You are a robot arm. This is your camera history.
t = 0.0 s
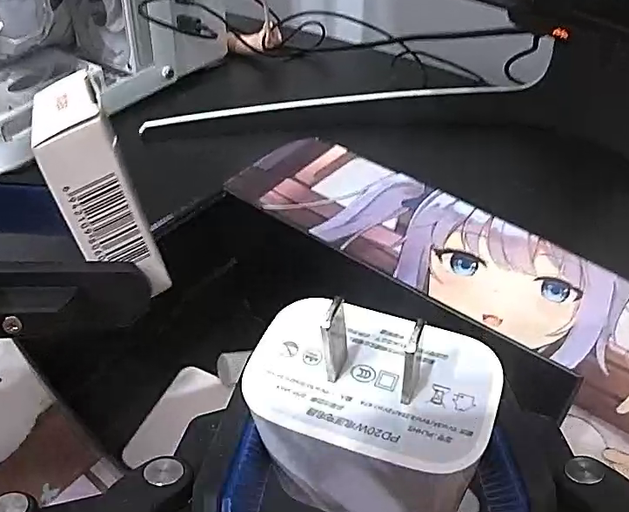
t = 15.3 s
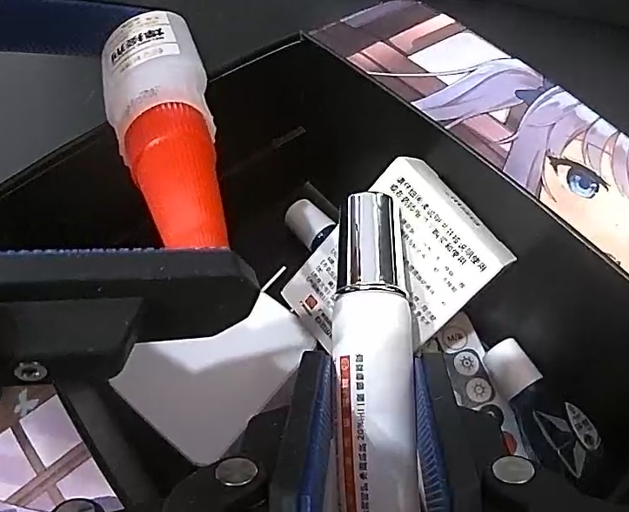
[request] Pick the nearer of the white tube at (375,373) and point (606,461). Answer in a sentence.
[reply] When the white tube at (375,373) and point (606,461) are compared by distance to the camera, the closer is the white tube at (375,373).
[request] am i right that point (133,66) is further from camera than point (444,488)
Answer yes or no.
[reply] Yes
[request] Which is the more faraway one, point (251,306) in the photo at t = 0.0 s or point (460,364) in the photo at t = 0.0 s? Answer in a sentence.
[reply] Of point (251,306) in the photo at t = 0.0 s and point (460,364) in the photo at t = 0.0 s, the more distant from the viewpoint is point (251,306) in the photo at t = 0.0 s.
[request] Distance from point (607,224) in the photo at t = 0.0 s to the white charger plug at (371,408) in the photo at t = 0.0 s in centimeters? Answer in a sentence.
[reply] The vector from the white charger plug at (371,408) in the photo at t = 0.0 s to point (607,224) in the photo at t = 0.0 s has a length of 31.7 centimetres.
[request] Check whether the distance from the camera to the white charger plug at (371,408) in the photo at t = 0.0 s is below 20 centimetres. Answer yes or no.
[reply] Yes
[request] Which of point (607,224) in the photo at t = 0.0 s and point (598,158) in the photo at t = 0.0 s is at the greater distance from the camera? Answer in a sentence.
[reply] Measured from the camera, the farther of point (607,224) in the photo at t = 0.0 s and point (598,158) in the photo at t = 0.0 s is point (598,158) in the photo at t = 0.0 s.
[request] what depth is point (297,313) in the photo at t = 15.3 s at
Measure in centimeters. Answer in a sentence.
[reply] The depth at point (297,313) in the photo at t = 15.3 s is 16.1 centimetres.
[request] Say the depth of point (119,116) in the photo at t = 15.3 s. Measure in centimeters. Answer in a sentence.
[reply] As far as I can tell, point (119,116) in the photo at t = 15.3 s is 10.7 centimetres from the camera.
